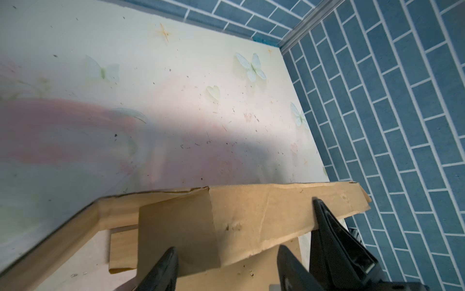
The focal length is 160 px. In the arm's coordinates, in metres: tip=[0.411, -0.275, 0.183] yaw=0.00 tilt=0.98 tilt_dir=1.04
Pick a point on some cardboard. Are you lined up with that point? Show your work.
Cardboard: pixel (221, 223)
Going straight down, the gripper lands at: (212, 250)
Offset right in the image: about 0.008 m
Offset up in the image: about 0.014 m
Image right, in the arm's axes = (cos(yaw), sin(yaw)) = (cos(0.00), sin(0.00)) = (1.000, 0.000)
Image up, in the arm's axes = (-sin(yaw), cos(yaw)) = (0.000, 1.000)
Move = offset right * image right + offset up * image up = 0.008 * (1.000, 0.000) + 0.014 * (0.000, 1.000) = (0.008, 0.014) m
New position = tip + move = (0.411, -0.275) + (0.008, 0.014) = (0.419, -0.261) m
Length of the move = sqrt(0.008^2 + 0.014^2) = 0.016 m
Lined up (within 0.02 m)? 0.016 < 0.02, so yes
